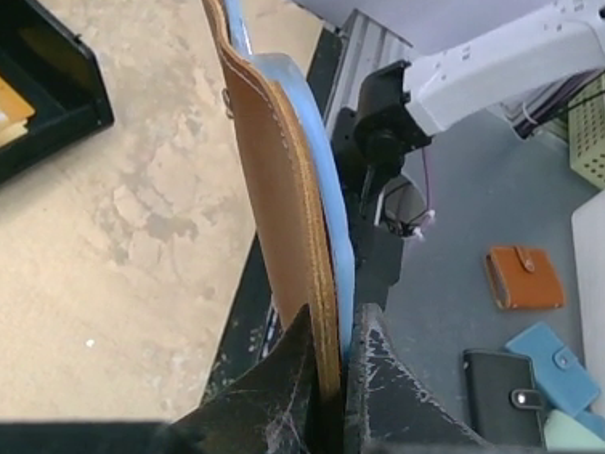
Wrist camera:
Pick the farther one: the surface at column 358, row 339 or the surface at column 172, row 125. Reply in plain English.
Farther: the surface at column 172, row 125
When you look at this photo, can you tell me which of the two, the surface at column 312, row 158 or the surface at column 138, row 401, is positioned farther away from the camera that took it? Reply in plain English.
The surface at column 138, row 401 is the farther one.
Along the viewing direction, how far away is the surface at column 313, row 146? Reply in plain English.
About 11.6 cm from the camera.
Any idea how far the surface at column 312, row 158 is from the surface at column 172, row 125? Reply in plain English.
It's about 55.3 cm.
